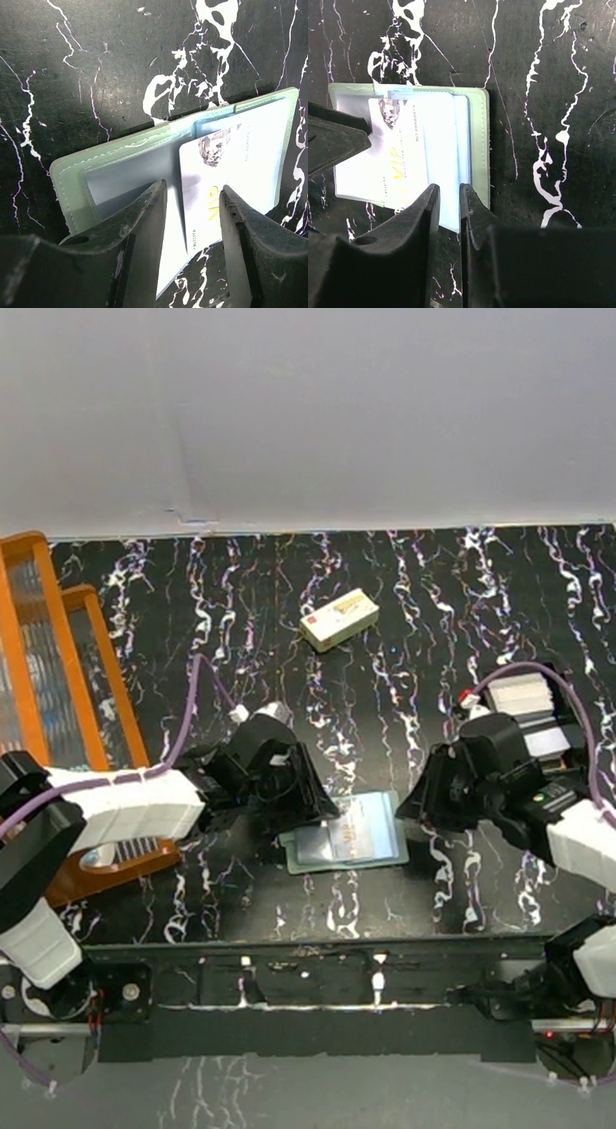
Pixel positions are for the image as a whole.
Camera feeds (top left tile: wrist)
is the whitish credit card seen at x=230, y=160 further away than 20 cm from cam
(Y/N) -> N.
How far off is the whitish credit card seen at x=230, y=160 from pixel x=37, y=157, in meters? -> From pixel x=37, y=157 to the whitish credit card seen at x=230, y=160 it is 0.105 m.
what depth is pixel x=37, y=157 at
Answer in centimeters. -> Pixel x=37, y=157 sits 11.8 cm from the camera.
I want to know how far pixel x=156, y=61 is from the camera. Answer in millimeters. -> From the viewpoint of this photo, pixel x=156, y=61 is 128 mm away.
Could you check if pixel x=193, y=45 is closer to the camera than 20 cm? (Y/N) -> Y.
